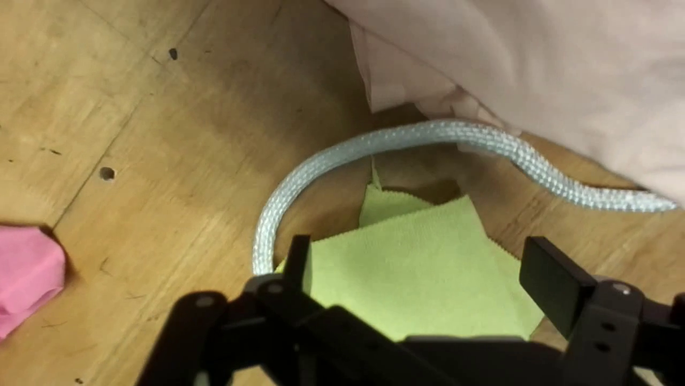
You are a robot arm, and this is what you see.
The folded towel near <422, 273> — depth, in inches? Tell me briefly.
Relative to the camera, the folded towel near <422, 273> sits at a depth of 9.6 inches.

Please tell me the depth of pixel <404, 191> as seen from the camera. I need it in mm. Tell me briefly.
From the viewpoint of this photo, pixel <404, 191> is 260 millimetres away.

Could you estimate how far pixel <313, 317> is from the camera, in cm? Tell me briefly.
In camera coordinates, pixel <313, 317> has a depth of 9.5 centimetres.

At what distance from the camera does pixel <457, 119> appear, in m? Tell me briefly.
Seen from the camera, pixel <457, 119> lies at a depth of 0.235 metres.

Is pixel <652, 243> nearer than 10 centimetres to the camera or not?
No

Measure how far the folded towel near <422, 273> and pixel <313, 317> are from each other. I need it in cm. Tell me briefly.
The distance from the folded towel near <422, 273> to pixel <313, 317> is 16.1 centimetres.

